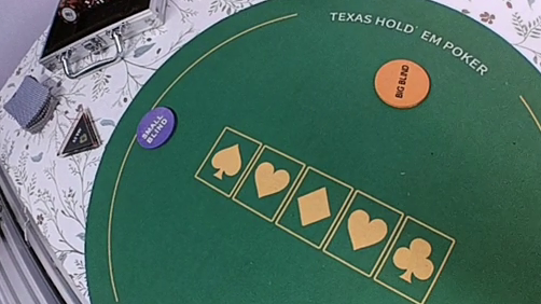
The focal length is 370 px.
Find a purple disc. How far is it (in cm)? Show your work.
Pixel: (156, 127)
Endpoints: (140, 144), (172, 112)
Span in pixels = √((172 - 140)² + (144 - 112)²) = 45 px
Real span ≈ 4.7 cm
Distance = focal length · real span / span in pixels = 370 · 4.7 / 45 = 38.6 cm
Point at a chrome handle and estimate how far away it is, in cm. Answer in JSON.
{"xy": [72, 74], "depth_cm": 44.4}
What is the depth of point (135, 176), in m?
0.36
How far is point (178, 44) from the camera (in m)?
0.40
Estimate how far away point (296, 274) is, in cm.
27.9
